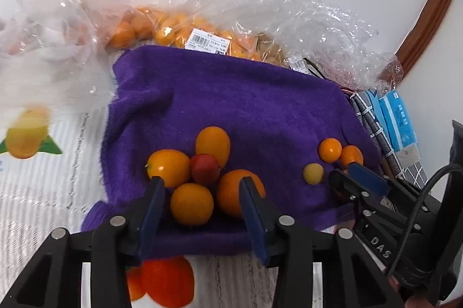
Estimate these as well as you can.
The photo shows the purple towel at (276, 114), relative to the small red fruit at (204, 165), on the right.
In this photo, the way the yellow-green fruit at (313, 171) must go, left or right, to reach the small red fruit at (204, 165) is left.
The depth of the small red fruit at (204, 165) relative to the purple towel at (276, 114), from the camera's perspective: closer.
